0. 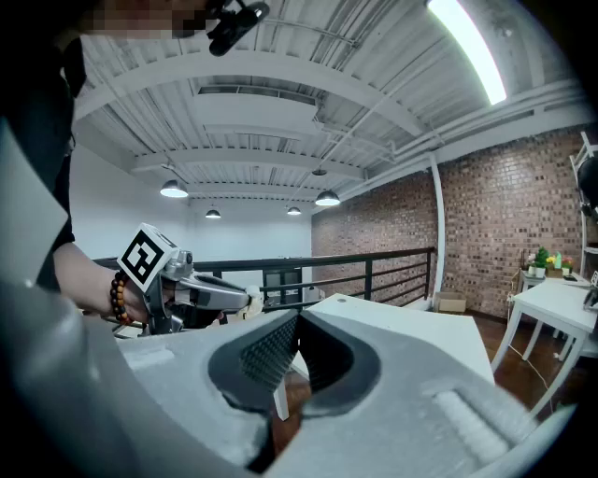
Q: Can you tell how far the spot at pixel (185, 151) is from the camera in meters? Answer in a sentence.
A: The camera is 2.33 m from the spot at pixel (185, 151).
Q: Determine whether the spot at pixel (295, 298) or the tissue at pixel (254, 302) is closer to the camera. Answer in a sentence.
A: Pretty sure it's the tissue at pixel (254, 302).
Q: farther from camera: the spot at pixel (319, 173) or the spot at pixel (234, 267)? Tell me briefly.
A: Probably the spot at pixel (319, 173).
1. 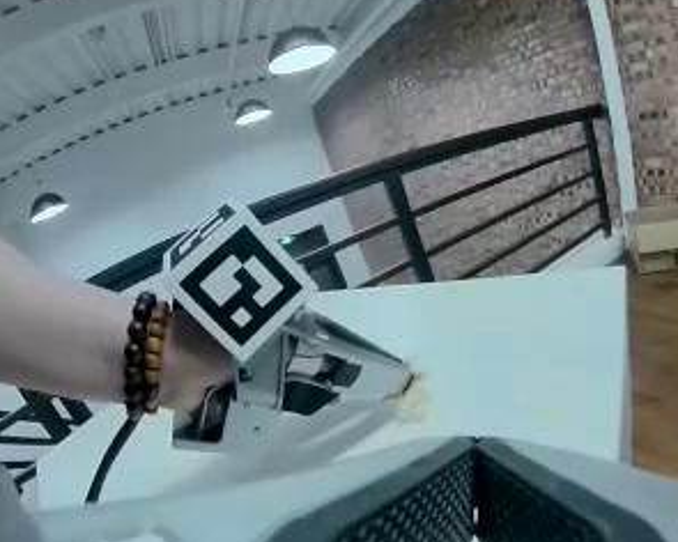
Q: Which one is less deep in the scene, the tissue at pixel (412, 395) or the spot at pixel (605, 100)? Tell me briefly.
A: Closer: the tissue at pixel (412, 395)
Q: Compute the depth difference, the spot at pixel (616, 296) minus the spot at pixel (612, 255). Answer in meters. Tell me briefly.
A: Estimated -1.40 m.
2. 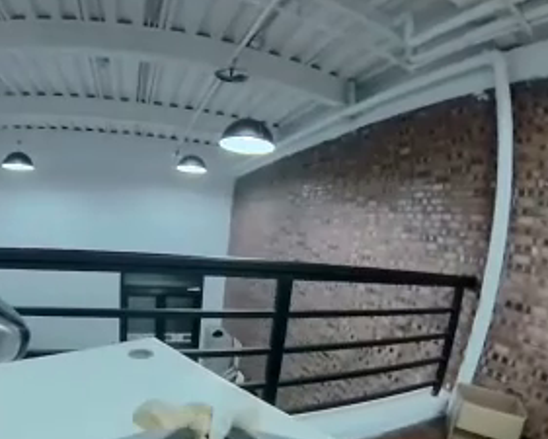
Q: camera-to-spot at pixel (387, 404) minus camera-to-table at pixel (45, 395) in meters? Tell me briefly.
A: Roughly 1.27 m.
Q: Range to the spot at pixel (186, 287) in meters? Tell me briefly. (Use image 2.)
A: Estimated at 5.90 m.
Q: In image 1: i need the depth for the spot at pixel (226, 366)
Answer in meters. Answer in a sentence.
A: I'd say 0.23 m.
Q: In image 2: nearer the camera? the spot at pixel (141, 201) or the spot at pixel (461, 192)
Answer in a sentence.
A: I'd say the spot at pixel (461, 192).
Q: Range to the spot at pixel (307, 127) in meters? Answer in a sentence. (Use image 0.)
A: The depth is 1.70 m.
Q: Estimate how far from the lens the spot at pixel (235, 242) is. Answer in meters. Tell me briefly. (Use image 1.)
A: Estimated at 0.21 m.
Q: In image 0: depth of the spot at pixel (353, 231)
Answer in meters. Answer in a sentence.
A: That's 4.16 m.
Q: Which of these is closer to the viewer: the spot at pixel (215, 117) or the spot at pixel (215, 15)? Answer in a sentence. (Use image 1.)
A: The spot at pixel (215, 15) is nearer the lens.
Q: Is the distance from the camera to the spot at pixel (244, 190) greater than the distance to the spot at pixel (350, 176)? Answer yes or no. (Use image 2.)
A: Yes.
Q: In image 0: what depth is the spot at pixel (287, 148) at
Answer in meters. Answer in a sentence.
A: The depth is 2.85 m.
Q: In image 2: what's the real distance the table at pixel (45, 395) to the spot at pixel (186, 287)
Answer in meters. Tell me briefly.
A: About 5.82 m apart.
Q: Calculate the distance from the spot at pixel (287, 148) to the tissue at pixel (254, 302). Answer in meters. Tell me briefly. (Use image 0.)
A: Around 3.43 m.
